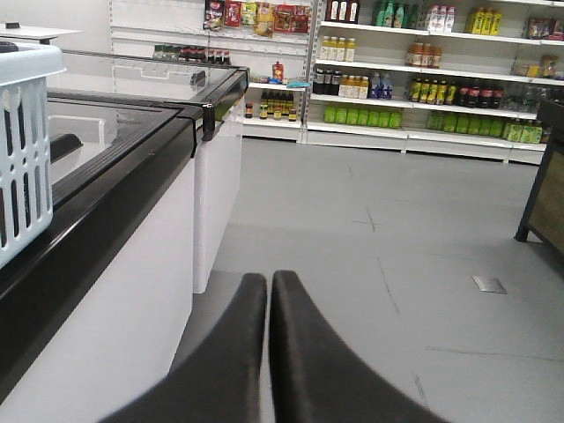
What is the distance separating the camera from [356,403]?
0.064m

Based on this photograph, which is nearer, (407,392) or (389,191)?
(407,392)

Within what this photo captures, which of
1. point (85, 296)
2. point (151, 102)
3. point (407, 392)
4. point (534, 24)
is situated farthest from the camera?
point (534, 24)

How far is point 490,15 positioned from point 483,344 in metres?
3.039

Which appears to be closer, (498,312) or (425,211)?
(498,312)

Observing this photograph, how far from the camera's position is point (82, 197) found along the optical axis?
17.92 inches

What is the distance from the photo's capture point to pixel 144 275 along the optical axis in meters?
0.665

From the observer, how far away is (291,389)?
76 millimetres

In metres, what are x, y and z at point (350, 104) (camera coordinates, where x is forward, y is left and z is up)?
(3.967, -0.716, 0.799)

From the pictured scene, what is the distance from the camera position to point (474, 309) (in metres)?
1.786

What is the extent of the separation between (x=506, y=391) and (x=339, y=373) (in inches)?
63.74

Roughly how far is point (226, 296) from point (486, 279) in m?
1.196

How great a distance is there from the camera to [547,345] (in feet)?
5.268

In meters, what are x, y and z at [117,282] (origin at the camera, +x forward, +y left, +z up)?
(0.556, 0.195, -0.115)

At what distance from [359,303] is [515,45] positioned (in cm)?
332.4

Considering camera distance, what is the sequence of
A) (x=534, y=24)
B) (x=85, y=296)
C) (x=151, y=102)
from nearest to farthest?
1. (x=85, y=296)
2. (x=151, y=102)
3. (x=534, y=24)

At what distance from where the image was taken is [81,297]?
0.421 m

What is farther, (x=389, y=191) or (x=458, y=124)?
(x=458, y=124)

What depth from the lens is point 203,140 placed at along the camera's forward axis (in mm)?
994

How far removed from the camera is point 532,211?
2315 mm

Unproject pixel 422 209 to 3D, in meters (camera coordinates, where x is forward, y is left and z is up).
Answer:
(2.737, -0.945, -0.107)

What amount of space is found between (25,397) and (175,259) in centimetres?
50.3

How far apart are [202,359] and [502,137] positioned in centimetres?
449.9
